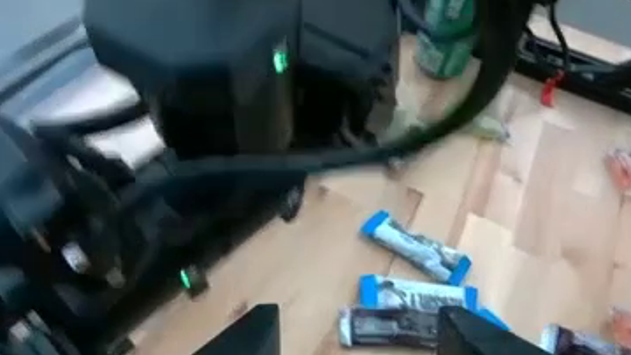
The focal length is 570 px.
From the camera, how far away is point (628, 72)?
0.676m

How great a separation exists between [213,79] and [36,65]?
0.443 metres

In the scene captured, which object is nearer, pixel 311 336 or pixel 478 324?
pixel 478 324

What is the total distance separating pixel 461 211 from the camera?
0.521 meters

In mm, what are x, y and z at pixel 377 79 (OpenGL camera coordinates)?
(28, 44, -265)

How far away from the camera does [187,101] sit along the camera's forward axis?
6.95 inches

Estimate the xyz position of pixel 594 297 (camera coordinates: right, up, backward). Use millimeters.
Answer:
(233, -101, -469)

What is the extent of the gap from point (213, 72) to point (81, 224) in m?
0.060

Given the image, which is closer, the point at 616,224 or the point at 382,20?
the point at 382,20

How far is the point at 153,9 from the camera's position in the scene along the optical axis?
17.8 centimetres

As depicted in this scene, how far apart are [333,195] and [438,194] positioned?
4.01 inches

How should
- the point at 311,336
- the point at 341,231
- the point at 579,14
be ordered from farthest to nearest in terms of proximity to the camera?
the point at 579,14 → the point at 341,231 → the point at 311,336

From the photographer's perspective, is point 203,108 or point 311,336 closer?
point 203,108

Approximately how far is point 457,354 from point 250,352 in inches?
1.38

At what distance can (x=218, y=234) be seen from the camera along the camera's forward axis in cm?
23.0

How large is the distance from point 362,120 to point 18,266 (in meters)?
0.143

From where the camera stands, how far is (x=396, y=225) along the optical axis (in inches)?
18.81

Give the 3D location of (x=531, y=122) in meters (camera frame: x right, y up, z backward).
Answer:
(0.241, 0.061, -0.647)

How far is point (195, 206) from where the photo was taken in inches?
8.69

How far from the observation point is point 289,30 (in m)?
0.181

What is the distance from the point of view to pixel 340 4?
0.906 ft

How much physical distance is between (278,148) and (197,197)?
0.123ft

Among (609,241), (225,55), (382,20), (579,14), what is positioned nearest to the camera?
(225,55)
